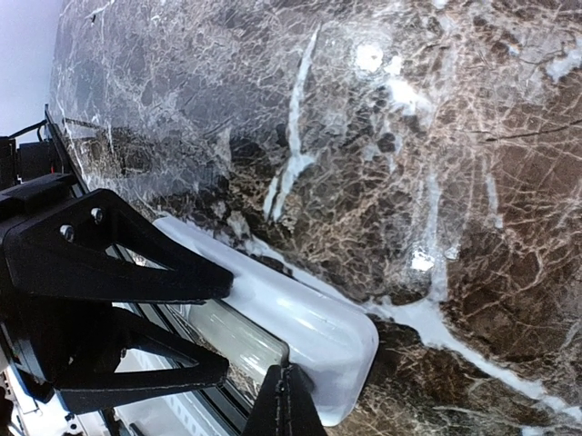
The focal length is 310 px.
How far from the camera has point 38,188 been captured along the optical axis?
0.108m

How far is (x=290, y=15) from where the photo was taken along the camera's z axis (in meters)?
0.096

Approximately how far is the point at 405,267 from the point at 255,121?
76 millimetres

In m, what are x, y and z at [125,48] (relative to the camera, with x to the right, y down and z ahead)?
(-0.118, -0.128, 0.189)

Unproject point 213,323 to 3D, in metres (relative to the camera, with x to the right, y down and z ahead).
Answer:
(-0.029, 0.044, 0.124)

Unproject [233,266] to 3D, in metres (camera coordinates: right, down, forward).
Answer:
(-0.019, 0.019, 0.120)

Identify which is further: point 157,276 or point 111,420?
point 111,420

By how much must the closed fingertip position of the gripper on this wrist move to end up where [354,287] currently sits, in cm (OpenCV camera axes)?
(2.3, -2.9, 0.7)

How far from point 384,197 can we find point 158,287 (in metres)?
0.077

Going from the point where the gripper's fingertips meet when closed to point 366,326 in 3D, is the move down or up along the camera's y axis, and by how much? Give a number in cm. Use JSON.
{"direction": "up", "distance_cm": 1.8}

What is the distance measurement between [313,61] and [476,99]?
0.054 m

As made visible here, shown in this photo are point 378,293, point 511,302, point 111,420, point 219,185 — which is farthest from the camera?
point 111,420

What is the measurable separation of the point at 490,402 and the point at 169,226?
0.520 ft

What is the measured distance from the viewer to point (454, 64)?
2.62 inches

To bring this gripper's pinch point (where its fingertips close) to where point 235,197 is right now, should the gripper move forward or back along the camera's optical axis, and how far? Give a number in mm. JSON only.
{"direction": "forward", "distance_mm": 37}

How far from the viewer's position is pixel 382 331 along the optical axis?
0.095 m

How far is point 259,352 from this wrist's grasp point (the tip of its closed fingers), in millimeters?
15

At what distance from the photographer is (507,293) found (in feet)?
0.220

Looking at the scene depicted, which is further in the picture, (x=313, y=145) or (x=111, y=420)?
(x=111, y=420)

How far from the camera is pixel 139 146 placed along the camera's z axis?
0.615 feet

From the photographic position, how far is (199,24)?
12.9 cm

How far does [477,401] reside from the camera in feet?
0.244

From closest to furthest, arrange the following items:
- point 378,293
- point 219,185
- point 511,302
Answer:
point 511,302 → point 378,293 → point 219,185

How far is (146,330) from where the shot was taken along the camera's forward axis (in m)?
0.142

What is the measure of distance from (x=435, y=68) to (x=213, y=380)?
0.141 m

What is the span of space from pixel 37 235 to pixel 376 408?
135 millimetres

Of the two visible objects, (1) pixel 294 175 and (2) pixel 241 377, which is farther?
(2) pixel 241 377
